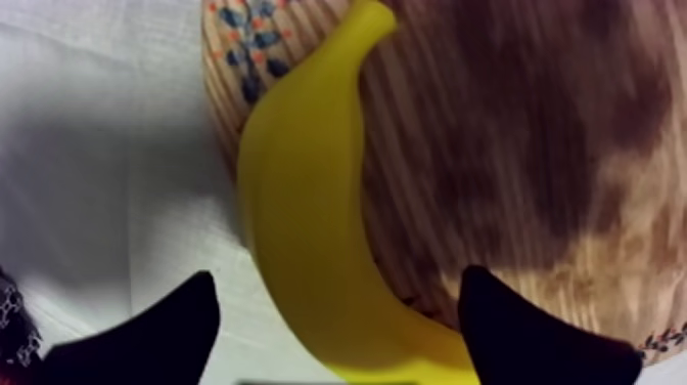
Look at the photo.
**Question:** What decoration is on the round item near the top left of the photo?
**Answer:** It has a painted sprig of dark blue leaves with small orange-red dots.

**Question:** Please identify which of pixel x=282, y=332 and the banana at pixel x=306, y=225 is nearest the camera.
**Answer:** the banana at pixel x=306, y=225

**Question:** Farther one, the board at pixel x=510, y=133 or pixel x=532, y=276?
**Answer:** pixel x=532, y=276

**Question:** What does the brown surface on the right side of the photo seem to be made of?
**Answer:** It seems to be wood.

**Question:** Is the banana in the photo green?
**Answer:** No, it's yellow.

